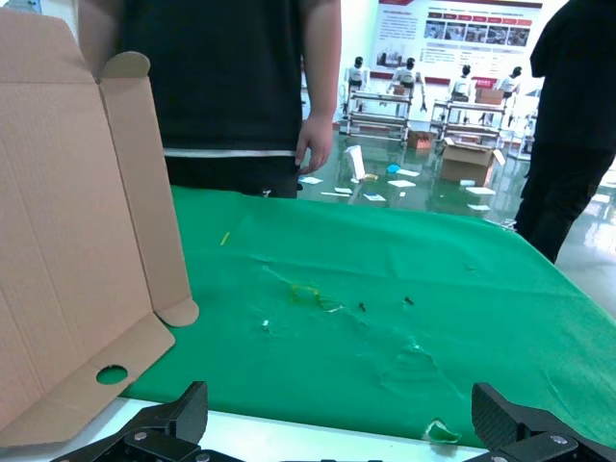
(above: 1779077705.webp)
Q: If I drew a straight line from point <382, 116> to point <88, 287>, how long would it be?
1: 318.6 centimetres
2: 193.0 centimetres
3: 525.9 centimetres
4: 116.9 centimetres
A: 3
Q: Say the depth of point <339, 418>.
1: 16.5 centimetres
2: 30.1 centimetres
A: 2
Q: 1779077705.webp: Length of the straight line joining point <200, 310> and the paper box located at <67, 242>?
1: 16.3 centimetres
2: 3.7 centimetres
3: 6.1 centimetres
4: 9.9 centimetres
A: 1
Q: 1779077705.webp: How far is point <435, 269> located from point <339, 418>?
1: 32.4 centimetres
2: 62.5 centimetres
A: 1
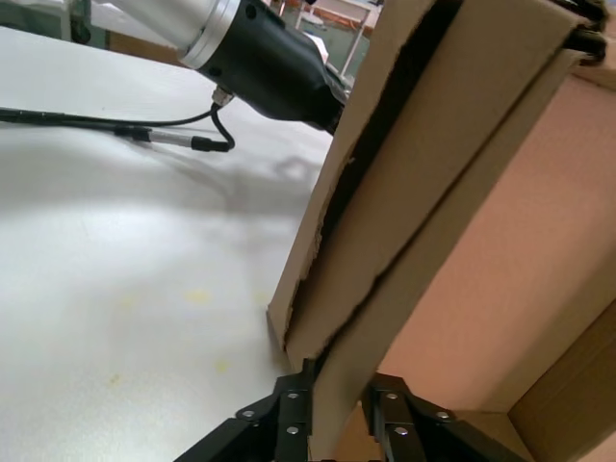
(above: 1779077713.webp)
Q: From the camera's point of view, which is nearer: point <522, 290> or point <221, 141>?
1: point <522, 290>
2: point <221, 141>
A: 1
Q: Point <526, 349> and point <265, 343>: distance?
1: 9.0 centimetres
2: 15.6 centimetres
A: 2
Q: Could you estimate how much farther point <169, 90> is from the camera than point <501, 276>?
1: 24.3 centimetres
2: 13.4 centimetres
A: 1
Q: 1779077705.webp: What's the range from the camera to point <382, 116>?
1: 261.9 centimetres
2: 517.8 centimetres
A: 2
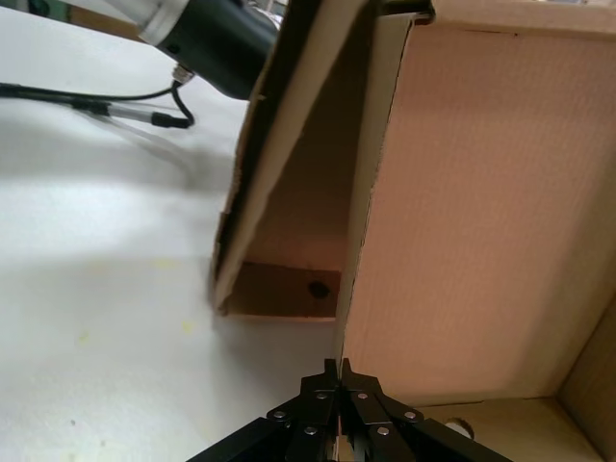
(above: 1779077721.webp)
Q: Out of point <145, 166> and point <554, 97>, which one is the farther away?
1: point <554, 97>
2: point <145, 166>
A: 2
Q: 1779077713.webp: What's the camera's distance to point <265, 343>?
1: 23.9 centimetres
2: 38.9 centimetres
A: 1
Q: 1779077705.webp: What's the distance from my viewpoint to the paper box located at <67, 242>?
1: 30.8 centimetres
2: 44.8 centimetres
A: 1
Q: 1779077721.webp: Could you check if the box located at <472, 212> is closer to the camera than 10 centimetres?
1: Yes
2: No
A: 2
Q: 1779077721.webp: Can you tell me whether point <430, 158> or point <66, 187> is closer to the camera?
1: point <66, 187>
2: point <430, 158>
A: 2
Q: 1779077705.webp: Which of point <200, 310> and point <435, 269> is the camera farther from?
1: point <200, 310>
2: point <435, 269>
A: 2
